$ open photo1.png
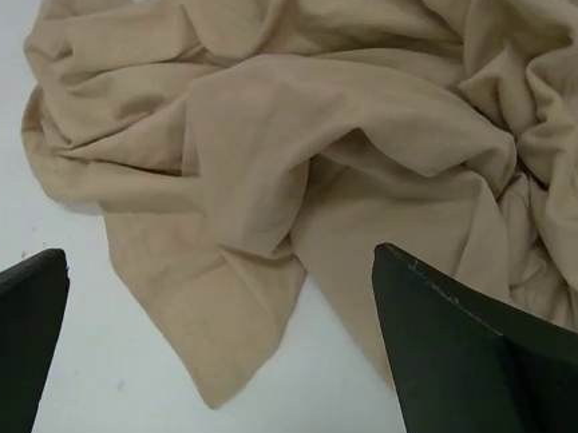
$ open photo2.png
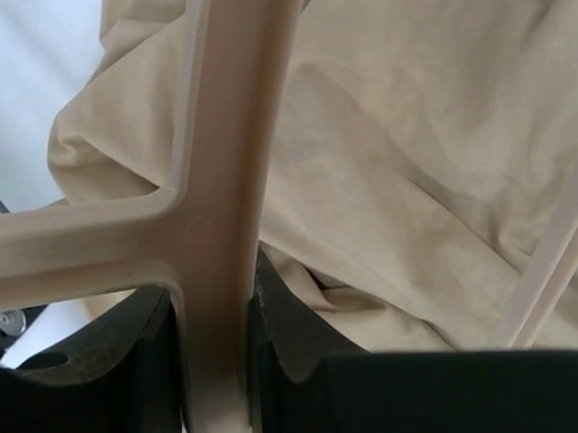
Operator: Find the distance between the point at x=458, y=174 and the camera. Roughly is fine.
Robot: 25 cm
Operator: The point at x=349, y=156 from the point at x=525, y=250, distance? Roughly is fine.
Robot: 9 cm
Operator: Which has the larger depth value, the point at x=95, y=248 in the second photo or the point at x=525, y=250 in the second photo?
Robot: The point at x=525, y=250 in the second photo
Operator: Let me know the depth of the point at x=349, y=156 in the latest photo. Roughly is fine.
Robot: 23 cm
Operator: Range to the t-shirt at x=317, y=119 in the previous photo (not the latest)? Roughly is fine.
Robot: 21 cm
